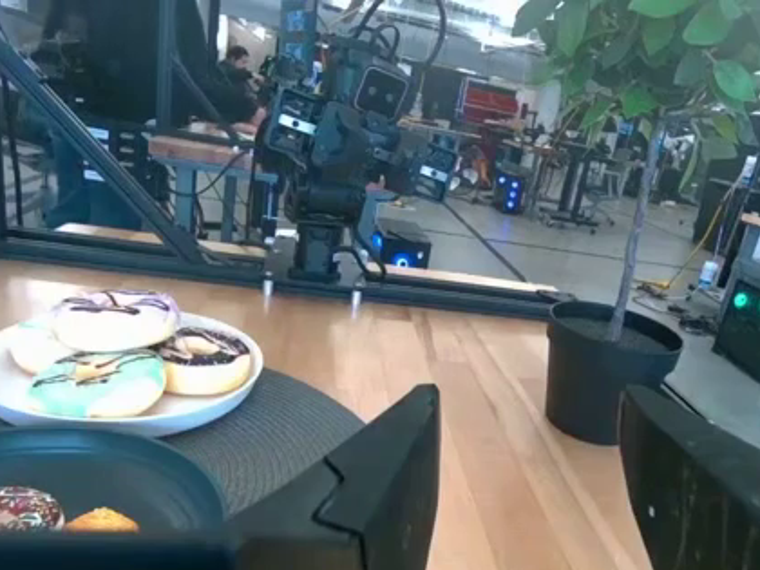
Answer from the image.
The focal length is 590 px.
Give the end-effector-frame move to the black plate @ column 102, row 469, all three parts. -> 219 millimeters to the left, 139 millimeters down and 185 millimeters forward to reach the black plate @ column 102, row 469.
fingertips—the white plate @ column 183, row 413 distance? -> It's 344 millimeters.
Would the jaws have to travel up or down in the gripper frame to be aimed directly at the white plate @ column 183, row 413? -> To aim directly at the white plate @ column 183, row 413, the end effector must shift, in its own frame, down.
